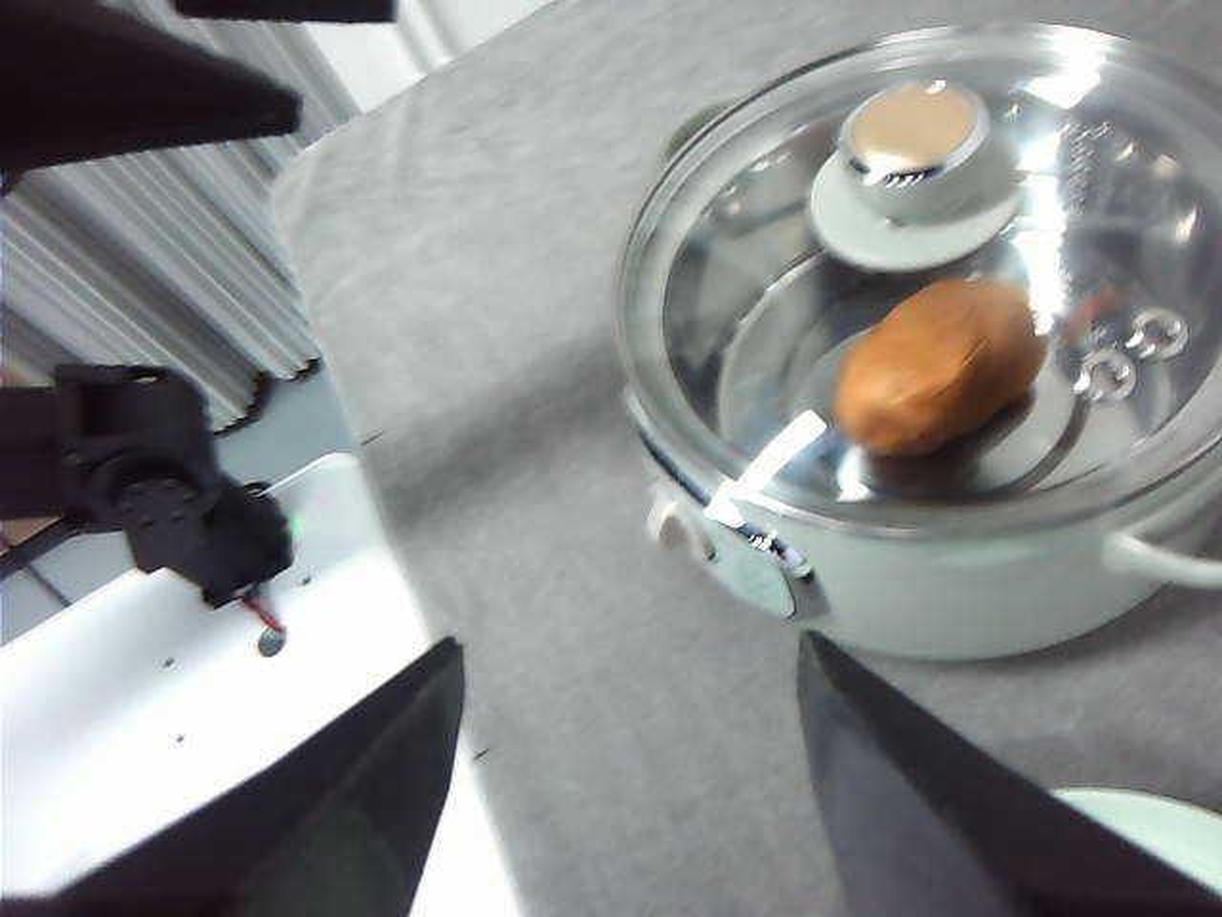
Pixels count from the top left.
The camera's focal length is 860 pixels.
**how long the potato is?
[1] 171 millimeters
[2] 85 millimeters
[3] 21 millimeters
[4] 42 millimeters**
[2]

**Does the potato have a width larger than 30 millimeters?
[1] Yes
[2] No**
[1]

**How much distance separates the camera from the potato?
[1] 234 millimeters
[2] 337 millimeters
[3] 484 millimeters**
[2]

